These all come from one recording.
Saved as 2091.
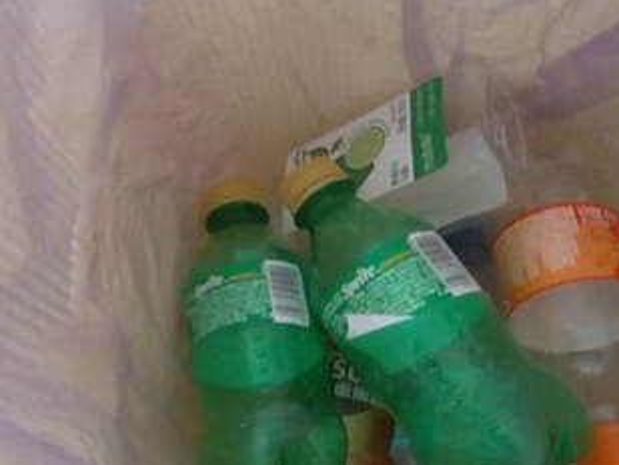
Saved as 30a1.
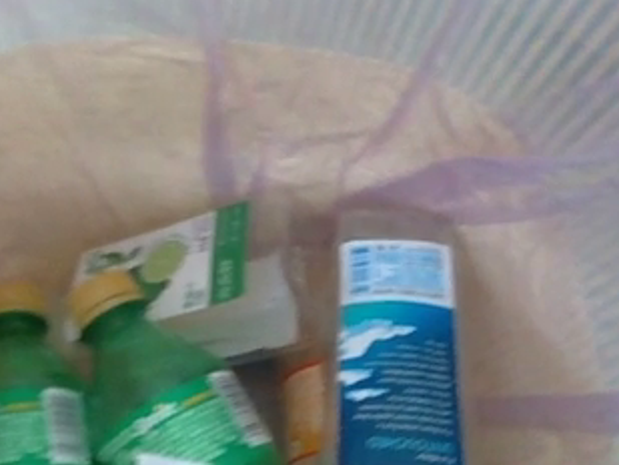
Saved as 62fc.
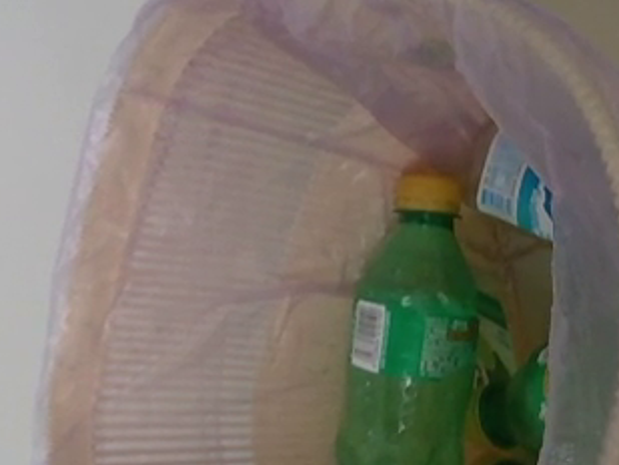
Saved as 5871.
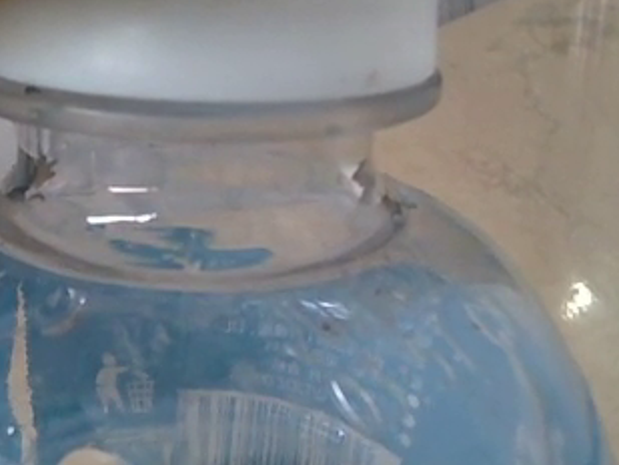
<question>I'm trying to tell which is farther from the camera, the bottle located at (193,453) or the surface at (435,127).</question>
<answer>The surface at (435,127) lies farther out.</answer>
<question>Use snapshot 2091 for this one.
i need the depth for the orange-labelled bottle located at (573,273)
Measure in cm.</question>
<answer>Depth: 33.9 centimetres.</answer>
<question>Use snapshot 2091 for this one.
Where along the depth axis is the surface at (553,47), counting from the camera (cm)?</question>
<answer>35.8 centimetres, roughly.</answer>
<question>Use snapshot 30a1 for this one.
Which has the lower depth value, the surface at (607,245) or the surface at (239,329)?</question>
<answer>the surface at (607,245)</answer>
